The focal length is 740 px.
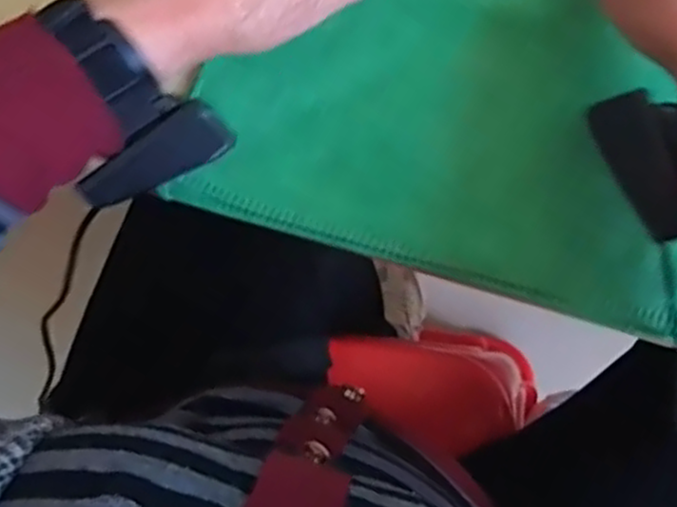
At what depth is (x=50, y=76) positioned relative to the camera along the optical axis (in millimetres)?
325

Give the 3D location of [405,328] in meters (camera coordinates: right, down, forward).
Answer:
(0.084, 0.087, 0.892)

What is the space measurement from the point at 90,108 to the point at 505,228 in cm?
20.3

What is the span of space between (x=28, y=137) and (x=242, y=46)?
102 mm

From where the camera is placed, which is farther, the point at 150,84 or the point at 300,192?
the point at 300,192

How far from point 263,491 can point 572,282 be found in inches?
7.49

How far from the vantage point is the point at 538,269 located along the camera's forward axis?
36.9cm

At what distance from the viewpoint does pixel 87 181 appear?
35.9 centimetres

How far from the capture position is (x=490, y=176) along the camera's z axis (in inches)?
14.83

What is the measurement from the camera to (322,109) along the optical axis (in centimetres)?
40.4

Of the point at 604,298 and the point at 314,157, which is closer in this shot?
the point at 604,298

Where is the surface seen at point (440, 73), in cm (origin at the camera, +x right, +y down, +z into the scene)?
(5.7, -10.0, 39.7)

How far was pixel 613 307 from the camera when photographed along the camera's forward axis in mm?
362

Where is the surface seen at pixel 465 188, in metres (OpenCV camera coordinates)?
(0.067, -0.035, 0.378)

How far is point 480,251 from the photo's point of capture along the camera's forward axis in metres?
0.374

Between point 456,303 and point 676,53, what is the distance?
2.652ft

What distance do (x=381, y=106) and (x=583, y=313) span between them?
0.154 m

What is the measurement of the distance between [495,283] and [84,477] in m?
0.209

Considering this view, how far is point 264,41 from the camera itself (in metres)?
0.361

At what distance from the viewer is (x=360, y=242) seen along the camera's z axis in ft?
1.284
